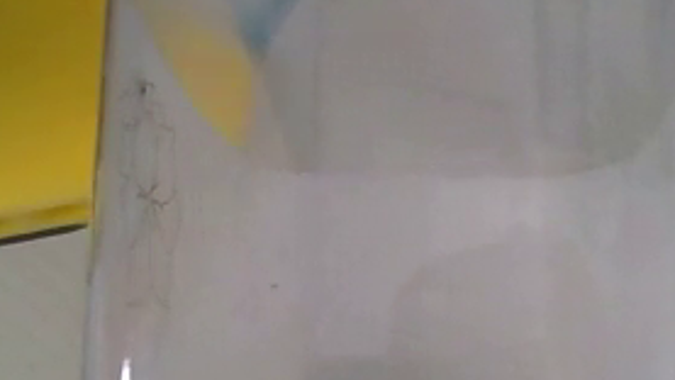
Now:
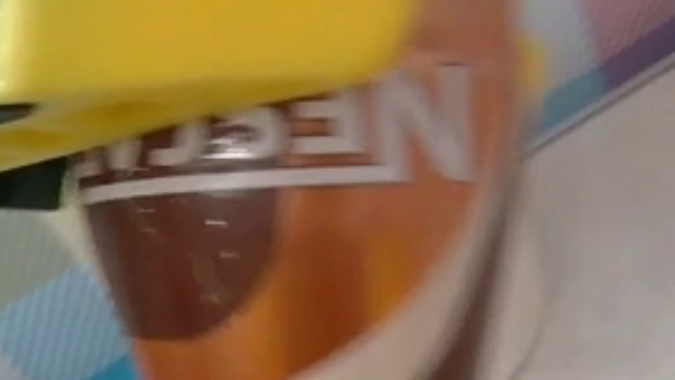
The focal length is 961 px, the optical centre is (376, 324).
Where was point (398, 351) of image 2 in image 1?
moved
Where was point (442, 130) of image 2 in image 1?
moved
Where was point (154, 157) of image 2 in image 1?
moved
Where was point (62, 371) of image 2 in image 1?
out of view
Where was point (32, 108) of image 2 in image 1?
moved
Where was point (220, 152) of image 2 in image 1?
moved
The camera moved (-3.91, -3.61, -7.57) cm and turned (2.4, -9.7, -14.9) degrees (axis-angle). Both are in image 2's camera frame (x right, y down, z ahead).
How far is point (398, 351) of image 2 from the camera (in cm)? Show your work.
Match in image 1: it moved, so can't triangulate
Depth by eye ≈ 10.6 cm
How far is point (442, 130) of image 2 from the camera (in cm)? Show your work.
Match in image 1: it moved, so can't triangulate
Depth by eye ≈ 10.2 cm
